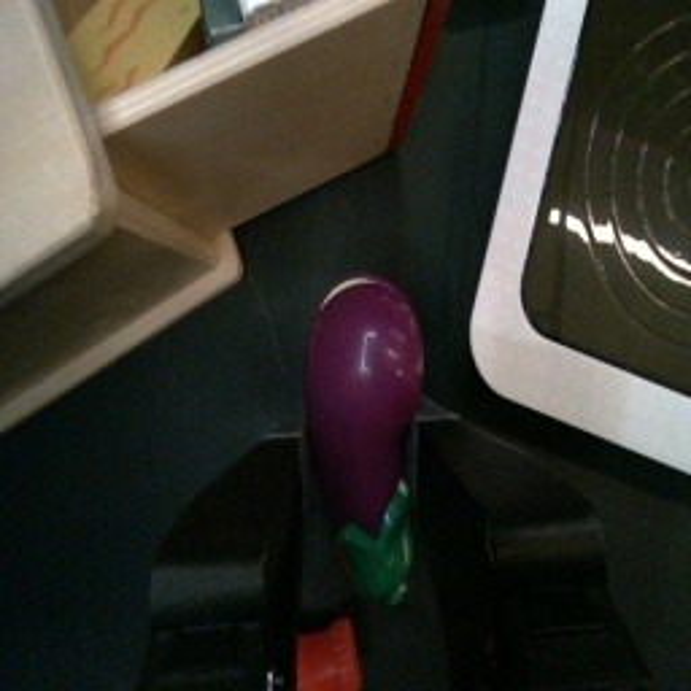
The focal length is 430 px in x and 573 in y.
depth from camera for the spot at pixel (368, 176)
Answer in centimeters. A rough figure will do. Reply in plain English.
The camera is 17 cm from the spot at pixel (368, 176).
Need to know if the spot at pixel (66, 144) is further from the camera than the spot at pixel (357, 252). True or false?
False.
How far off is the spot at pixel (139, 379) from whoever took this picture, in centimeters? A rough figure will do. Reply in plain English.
The camera is 17 cm from the spot at pixel (139, 379).
